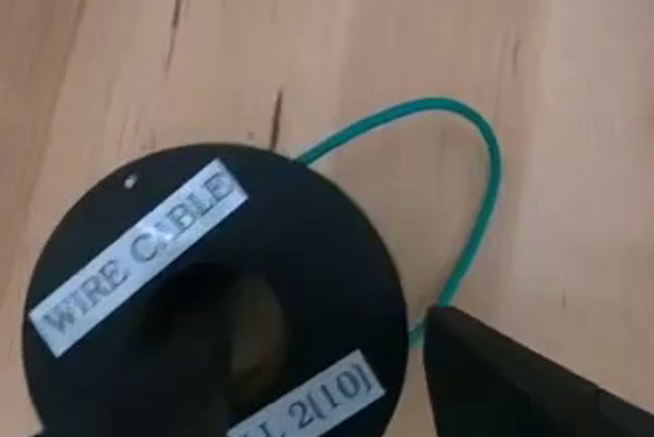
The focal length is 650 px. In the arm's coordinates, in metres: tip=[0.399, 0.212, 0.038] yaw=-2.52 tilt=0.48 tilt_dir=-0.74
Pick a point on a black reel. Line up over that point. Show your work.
Black reel: pixel (324, 250)
Where the gripper would land: (338, 338)
Error right in the image: about -0.002 m
Error up in the image: about 0.015 m
Image right, in the arm's axes = (cos(yaw), sin(yaw)) = (cos(-2.52), sin(-2.52)) = (-0.813, -0.582)
Image up, in the arm's axes = (-sin(yaw), cos(yaw)) = (0.582, -0.813)
Move = error right * image right + error up * image up = -0.002 * (-0.813, -0.582) + 0.015 * (0.582, -0.813) = (0.010, -0.011) m
New position = tip + move = (0.399, 0.212) + (0.010, -0.011) = (0.409, 0.201) m
Length of the move = sqrt(0.010^2 + (-0.011)^2) = 0.015 m
Lined up to begin with (within 0.02 m)? 0.015 < 0.02, so yes
